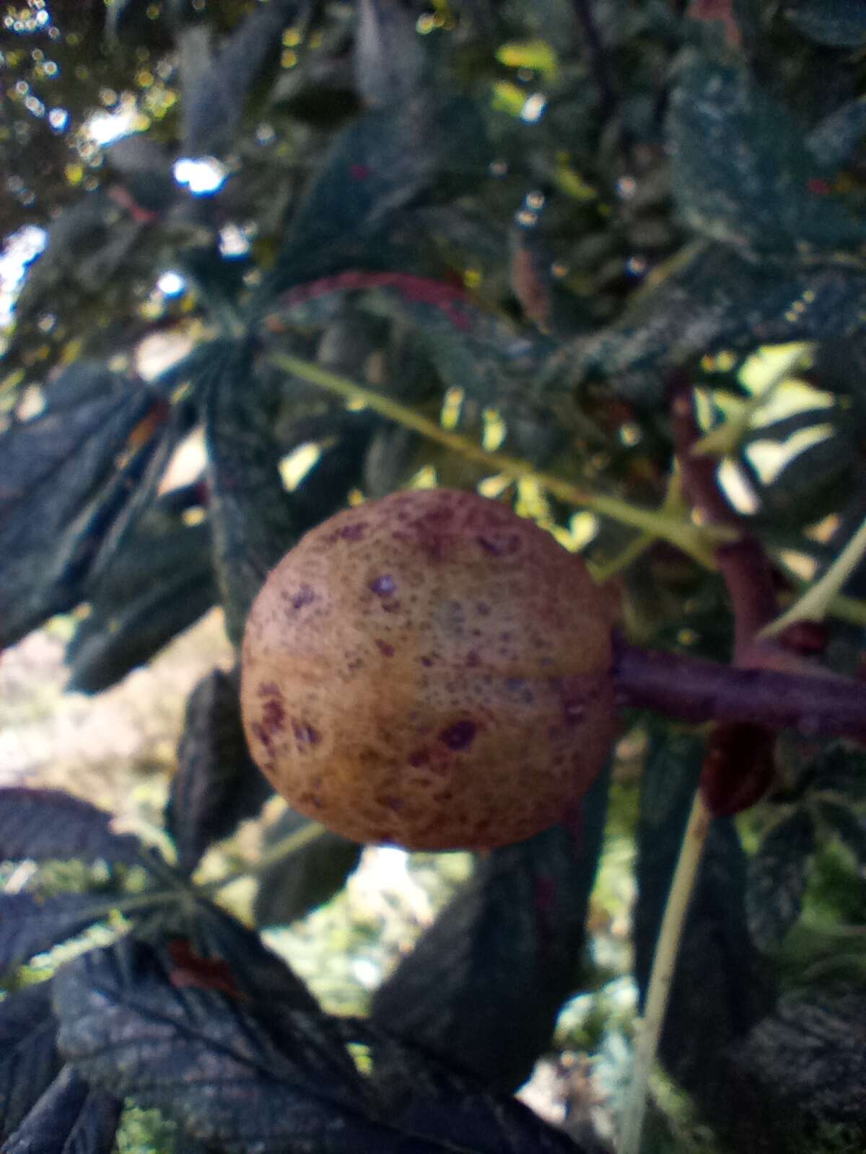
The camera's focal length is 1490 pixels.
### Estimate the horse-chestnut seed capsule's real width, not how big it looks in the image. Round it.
Roughly 4 cm.

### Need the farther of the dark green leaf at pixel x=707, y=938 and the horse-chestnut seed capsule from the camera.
Probably the dark green leaf.

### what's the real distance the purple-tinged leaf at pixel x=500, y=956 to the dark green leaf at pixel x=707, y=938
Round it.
Roughly 3 cm in a straight line.

